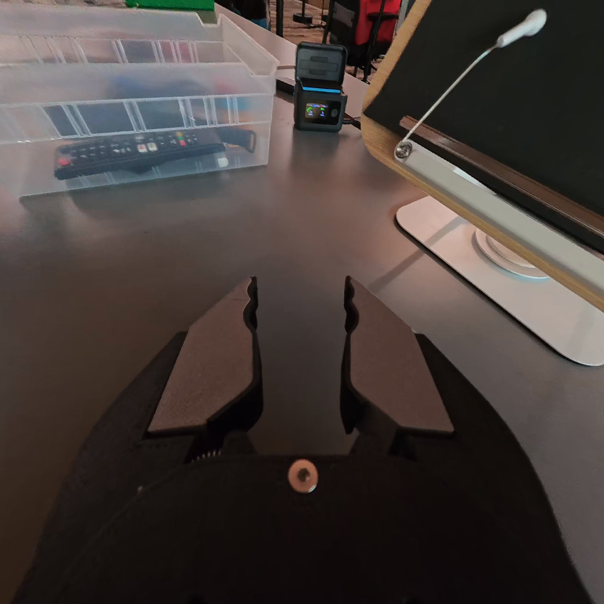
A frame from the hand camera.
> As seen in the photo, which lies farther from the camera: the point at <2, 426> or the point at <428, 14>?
the point at <428, 14>
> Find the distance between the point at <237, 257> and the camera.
23.7 cm
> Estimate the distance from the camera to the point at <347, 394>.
7.4 cm
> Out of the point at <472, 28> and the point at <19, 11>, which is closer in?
the point at <472, 28>
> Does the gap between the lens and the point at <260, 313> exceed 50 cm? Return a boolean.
false
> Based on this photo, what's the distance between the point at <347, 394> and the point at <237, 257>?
19.2 cm
